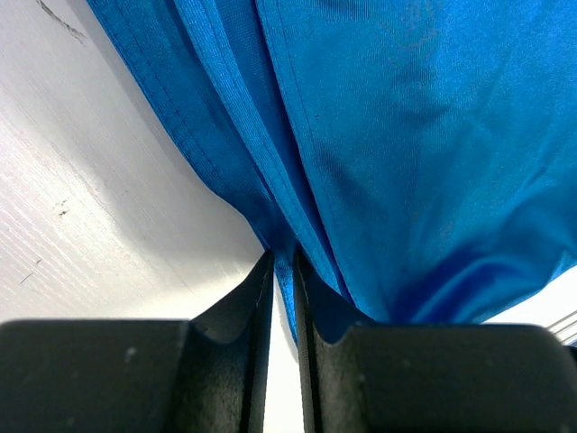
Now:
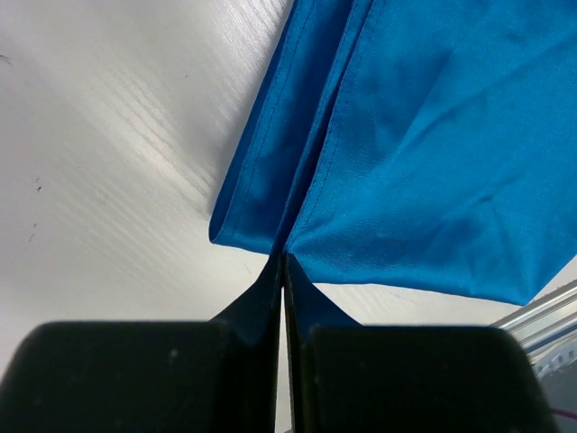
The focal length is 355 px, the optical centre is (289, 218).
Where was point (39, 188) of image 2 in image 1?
[62, 213]
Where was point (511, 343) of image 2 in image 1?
on the gripper
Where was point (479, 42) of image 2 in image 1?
[551, 117]
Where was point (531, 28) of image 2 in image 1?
out of view
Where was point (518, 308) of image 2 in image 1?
hidden
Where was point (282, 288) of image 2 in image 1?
on the gripper
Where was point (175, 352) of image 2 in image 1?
on the gripper
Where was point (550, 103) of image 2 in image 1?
out of view
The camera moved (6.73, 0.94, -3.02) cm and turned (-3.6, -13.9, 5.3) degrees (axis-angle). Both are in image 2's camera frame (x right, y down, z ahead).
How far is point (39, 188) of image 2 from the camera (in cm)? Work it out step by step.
Same point in image 1: (62, 213)
Lens distortion: small
Without the rotation = (62, 213) rotated by (3.6, 13.9, -5.3) degrees = (168, 207)
Disparity in x = 168 - 39 = 129 px
Pixels from centre = 168 - 289 = -121 px
Depth = (focal length * move right - pixels from centre * move ahead) / disparity = (355 * 6.73 - (-121) * (-3.02)) / 129 = (2389.15 - 365.42) / 129 = 2023.73 / 129 = 15.7 cm
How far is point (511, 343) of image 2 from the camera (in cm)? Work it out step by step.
Same point in image 1: it moves with the camera, so can't triangulate
Depth ≈ 3.3 cm
